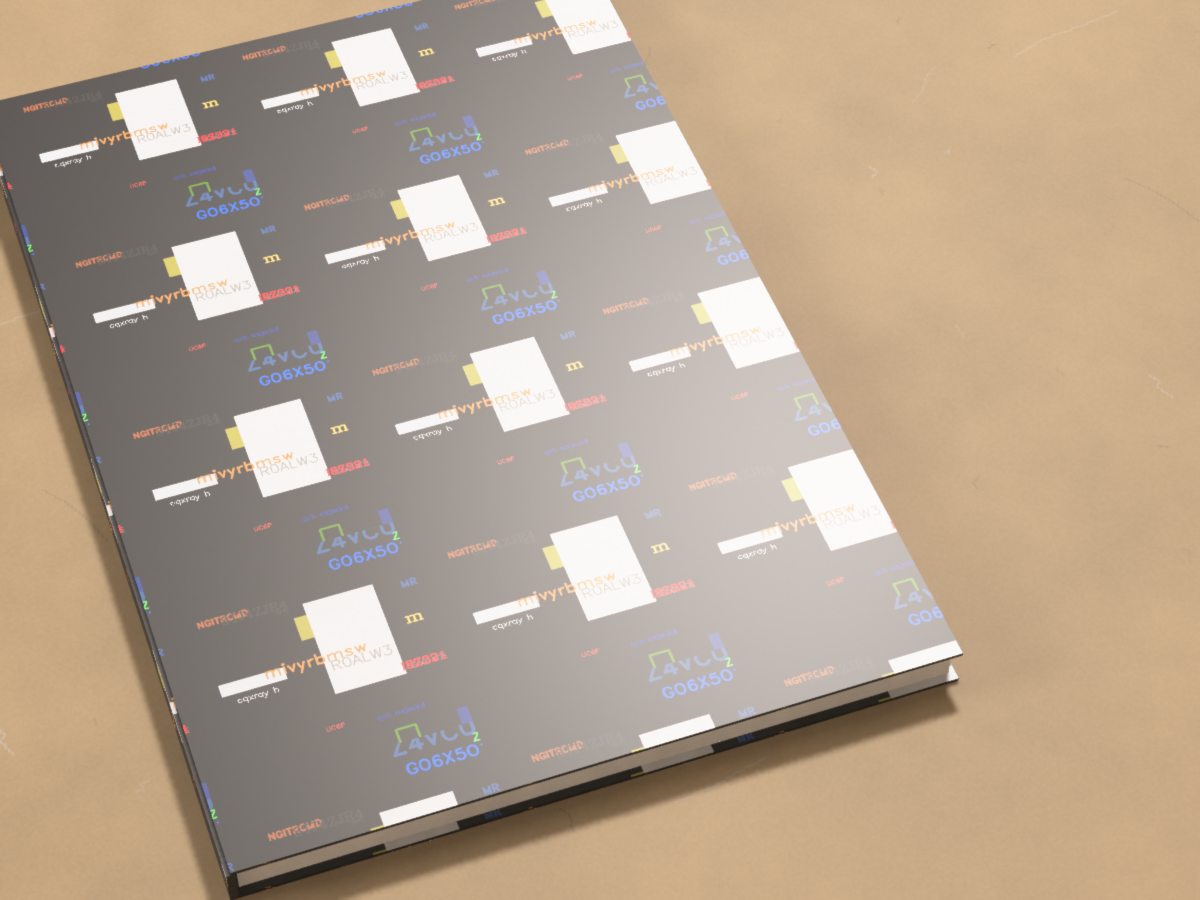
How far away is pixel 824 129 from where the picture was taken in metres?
0.738

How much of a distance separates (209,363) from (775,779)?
6.56 inches

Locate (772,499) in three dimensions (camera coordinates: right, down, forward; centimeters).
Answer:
(3.8, 1.1, 64.8)

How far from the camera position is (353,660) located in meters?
0.620

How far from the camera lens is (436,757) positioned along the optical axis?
0.604 meters

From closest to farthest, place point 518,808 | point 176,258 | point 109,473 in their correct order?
point 518,808, point 109,473, point 176,258

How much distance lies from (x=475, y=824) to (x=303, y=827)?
0.036 metres

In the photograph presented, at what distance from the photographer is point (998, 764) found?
61.6 centimetres

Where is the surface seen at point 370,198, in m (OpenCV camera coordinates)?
(-0.056, -0.061, 0.708)

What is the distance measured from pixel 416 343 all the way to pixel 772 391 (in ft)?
0.274

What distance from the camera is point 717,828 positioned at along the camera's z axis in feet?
1.986

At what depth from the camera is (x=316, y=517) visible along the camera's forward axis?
25.39 inches

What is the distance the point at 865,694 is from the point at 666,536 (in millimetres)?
56

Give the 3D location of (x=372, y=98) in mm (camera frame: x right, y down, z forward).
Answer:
(-57, -88, 731)

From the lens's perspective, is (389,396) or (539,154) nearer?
(389,396)

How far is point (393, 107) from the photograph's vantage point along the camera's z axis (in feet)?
2.390

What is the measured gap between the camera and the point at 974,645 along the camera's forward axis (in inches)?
25.02

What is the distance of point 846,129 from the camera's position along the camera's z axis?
2.423 feet

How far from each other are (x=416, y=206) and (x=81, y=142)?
8.6cm

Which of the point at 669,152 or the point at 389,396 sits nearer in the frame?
the point at 389,396

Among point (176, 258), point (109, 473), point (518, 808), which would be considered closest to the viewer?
point (518, 808)

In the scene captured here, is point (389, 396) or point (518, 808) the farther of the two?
point (389, 396)

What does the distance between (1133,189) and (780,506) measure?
14.3 centimetres
